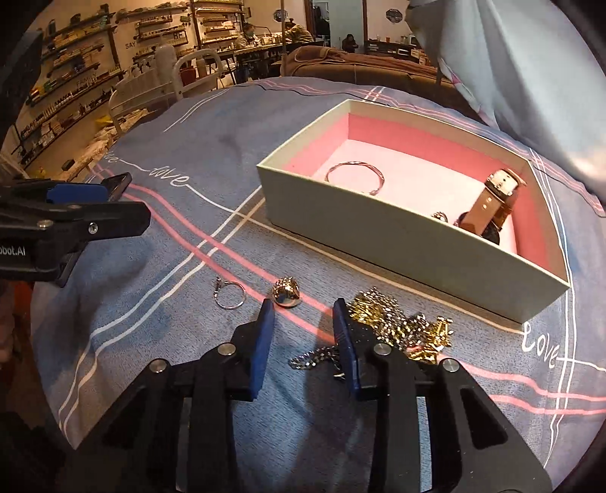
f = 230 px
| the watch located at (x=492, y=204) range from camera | 10.7cm |
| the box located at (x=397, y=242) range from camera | 11.4cm |
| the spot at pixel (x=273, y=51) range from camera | 233.9cm |
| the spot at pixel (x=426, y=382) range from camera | 6.2cm |
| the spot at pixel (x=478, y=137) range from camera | 15.3cm |
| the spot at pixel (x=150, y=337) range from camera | 11.2cm |
